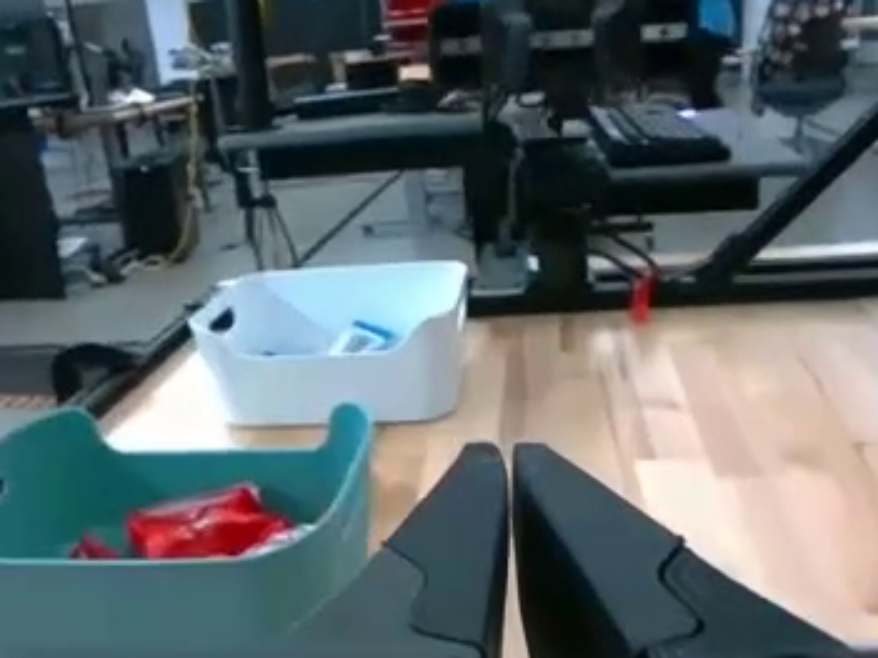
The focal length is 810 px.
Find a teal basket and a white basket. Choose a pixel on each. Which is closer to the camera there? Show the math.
Teal basket: at (23, 601), depth ≈ 32.9 cm
White basket: at (268, 323), depth ≈ 68.9 cm
Depths: 32.9 < 68.9
Closer: teal basket
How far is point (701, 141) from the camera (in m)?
1.051
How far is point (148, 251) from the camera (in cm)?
470.6
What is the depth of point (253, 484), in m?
0.450
